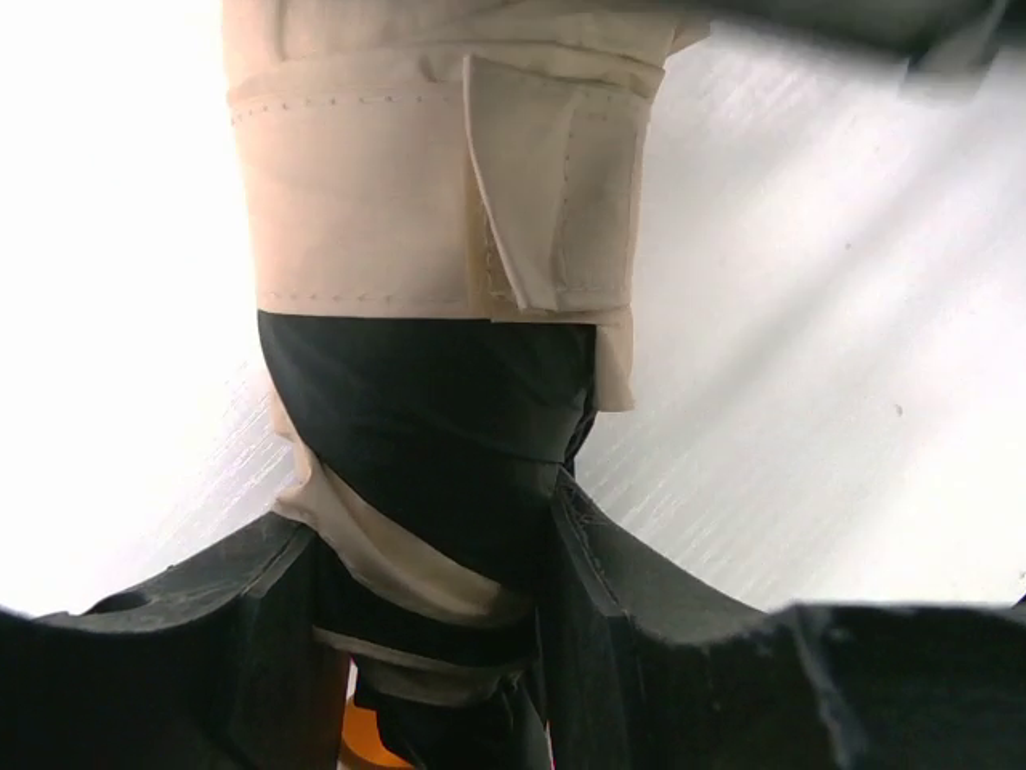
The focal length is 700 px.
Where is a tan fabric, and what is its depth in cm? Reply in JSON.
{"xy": [440, 119], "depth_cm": 8.9}
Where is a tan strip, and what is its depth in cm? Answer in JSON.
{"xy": [398, 565], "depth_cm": 10.6}
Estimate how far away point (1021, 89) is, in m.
0.151
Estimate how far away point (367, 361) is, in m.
0.100
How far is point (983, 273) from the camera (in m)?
0.161
